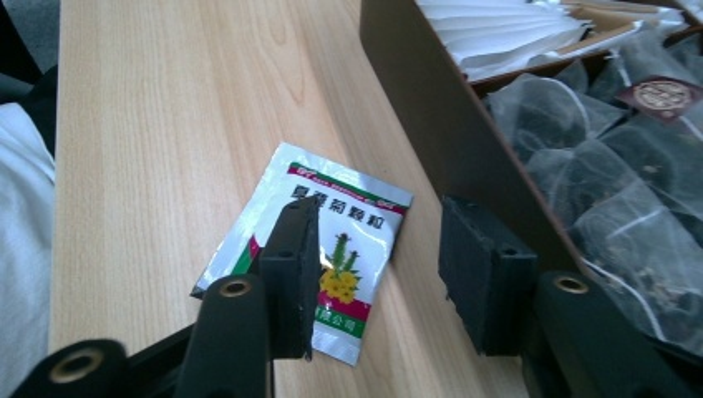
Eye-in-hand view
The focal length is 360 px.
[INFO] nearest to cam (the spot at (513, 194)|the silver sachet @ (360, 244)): spot at (513, 194)
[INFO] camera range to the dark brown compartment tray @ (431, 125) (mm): 158
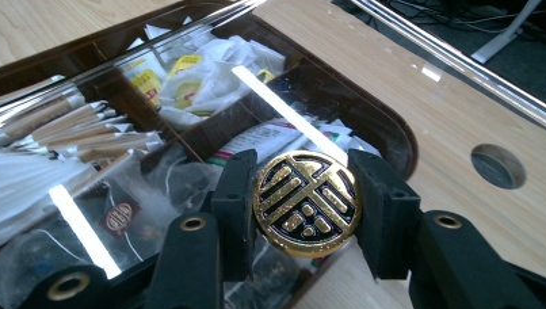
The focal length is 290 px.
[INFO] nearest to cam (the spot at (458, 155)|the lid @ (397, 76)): spot at (458, 155)
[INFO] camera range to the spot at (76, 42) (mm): 236
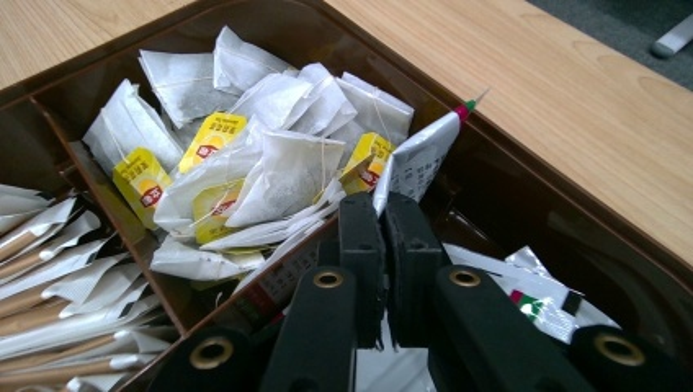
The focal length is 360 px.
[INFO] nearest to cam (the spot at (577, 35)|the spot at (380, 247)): spot at (380, 247)
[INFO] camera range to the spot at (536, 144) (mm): 208
